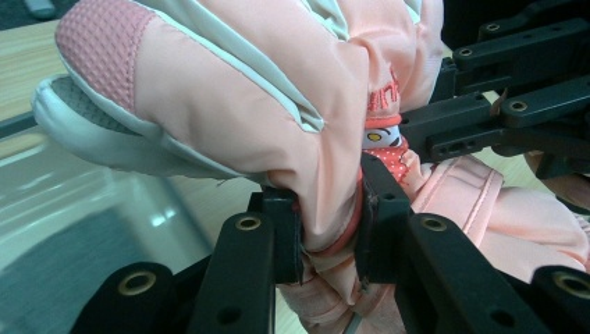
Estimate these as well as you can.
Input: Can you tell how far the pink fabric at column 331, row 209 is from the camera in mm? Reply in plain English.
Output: Estimated at 83 mm.
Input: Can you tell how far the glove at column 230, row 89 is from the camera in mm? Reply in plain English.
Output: Estimated at 72 mm.
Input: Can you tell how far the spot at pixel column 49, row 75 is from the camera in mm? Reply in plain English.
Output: Estimated at 315 mm.
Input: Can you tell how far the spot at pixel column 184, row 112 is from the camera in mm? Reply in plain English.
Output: Estimated at 73 mm.
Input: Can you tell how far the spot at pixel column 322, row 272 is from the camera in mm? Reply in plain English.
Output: Estimated at 96 mm.
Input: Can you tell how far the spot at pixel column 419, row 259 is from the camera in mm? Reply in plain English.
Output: Estimated at 63 mm.
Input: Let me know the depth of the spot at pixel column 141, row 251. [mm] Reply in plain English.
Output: Somewhere near 259 mm.
